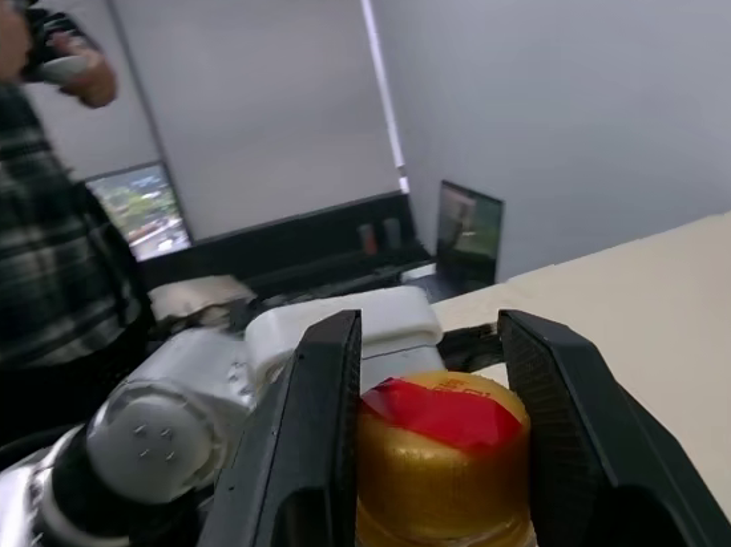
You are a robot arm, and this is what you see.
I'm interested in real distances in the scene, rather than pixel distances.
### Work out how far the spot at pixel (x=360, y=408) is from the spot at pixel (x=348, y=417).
1.6 cm

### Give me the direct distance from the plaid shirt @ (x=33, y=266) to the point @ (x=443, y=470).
89.9 cm

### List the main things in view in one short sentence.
A gold object with a red patch between black gripper fingers, a white and grey robot arm, a pale tabletop, a person in a plaid shirt, and a dark screen or panel near a wall.

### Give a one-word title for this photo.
Grasp

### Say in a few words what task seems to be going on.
Robot gripper grasping an object

